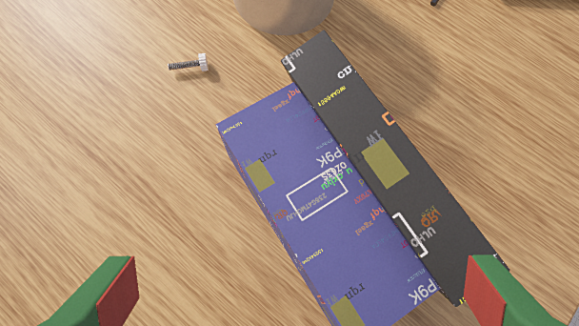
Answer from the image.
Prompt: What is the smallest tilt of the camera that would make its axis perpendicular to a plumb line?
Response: 72 degrees

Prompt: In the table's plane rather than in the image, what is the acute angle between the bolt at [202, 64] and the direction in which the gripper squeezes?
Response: 10 degrees

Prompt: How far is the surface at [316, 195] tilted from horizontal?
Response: 0 degrees

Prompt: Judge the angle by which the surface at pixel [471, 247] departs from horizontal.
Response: 15 degrees

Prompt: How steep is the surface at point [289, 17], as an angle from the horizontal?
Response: 90 degrees

